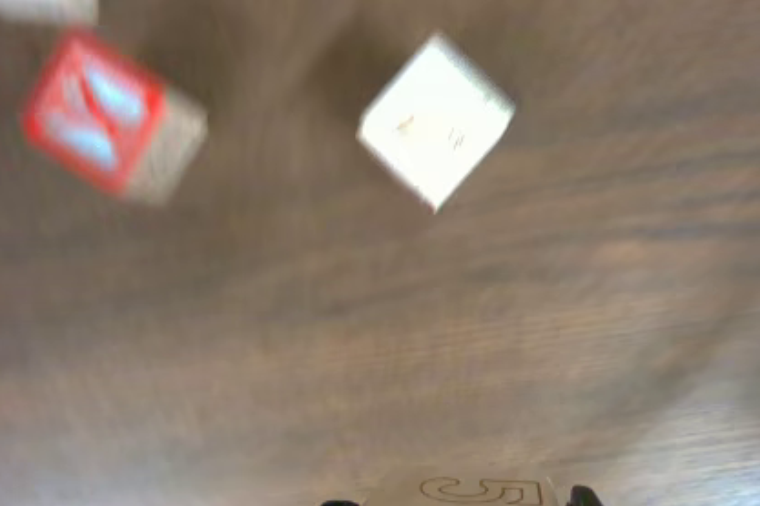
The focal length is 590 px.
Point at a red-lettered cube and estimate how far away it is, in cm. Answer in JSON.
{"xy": [112, 122], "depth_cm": 16.0}
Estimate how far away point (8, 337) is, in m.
0.196
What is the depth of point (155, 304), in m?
0.195
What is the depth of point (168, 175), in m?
0.184
